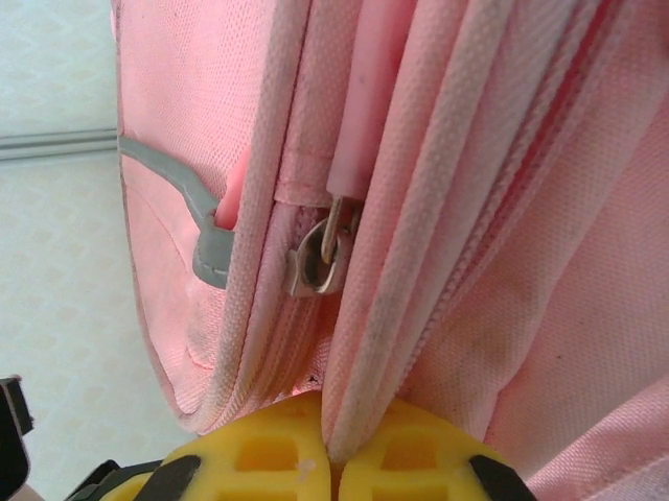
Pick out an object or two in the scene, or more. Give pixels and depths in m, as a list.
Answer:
- metal zip slider (314, 261): 0.071 m

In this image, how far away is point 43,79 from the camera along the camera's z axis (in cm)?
52.1

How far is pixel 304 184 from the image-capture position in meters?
0.069

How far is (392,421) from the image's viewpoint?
75 mm

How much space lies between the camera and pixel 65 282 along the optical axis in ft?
2.137

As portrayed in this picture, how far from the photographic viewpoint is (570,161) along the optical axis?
6.4 centimetres

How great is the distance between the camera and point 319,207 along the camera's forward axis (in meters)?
0.071

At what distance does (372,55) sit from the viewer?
61 mm

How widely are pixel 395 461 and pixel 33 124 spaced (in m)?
0.739

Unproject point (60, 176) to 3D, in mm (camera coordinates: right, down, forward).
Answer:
(-456, -128, 680)

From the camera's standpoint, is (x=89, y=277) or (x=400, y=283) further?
(x=89, y=277)

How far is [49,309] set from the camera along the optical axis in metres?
0.634

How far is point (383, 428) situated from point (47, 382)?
2.346ft

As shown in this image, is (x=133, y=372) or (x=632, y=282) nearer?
(x=632, y=282)

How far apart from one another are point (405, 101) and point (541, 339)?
5.2 cm

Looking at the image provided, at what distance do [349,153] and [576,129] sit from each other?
3.5 cm

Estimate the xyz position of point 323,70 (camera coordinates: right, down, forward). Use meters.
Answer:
(-0.002, -0.028, 0.062)
